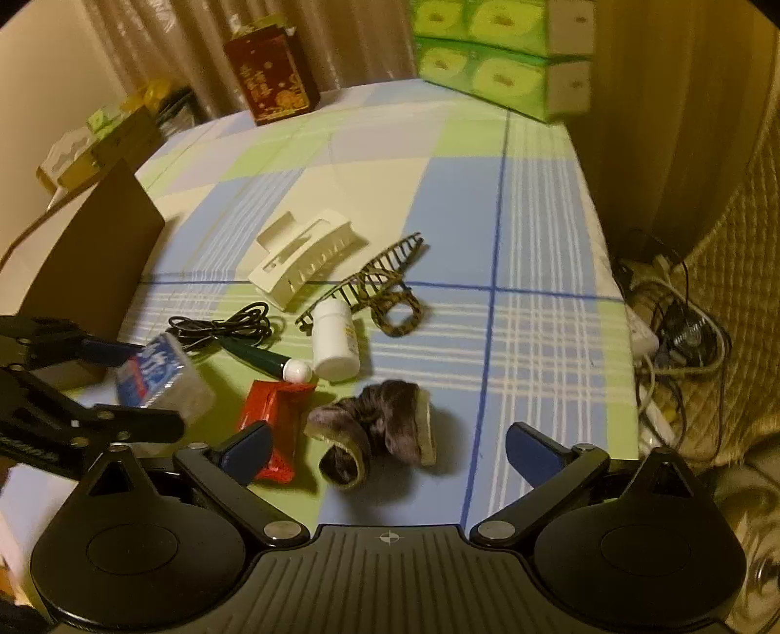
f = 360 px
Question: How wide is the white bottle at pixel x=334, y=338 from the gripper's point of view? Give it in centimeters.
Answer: 2.8 cm

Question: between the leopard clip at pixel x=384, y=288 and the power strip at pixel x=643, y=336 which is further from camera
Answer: the power strip

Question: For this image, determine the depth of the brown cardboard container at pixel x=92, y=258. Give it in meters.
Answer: 0.268 m

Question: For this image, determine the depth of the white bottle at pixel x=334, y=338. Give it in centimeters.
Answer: 21.3 cm

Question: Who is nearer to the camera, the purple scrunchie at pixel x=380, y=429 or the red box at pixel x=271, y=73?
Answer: the purple scrunchie

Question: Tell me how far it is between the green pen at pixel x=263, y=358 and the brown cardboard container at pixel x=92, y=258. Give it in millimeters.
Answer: 240 mm

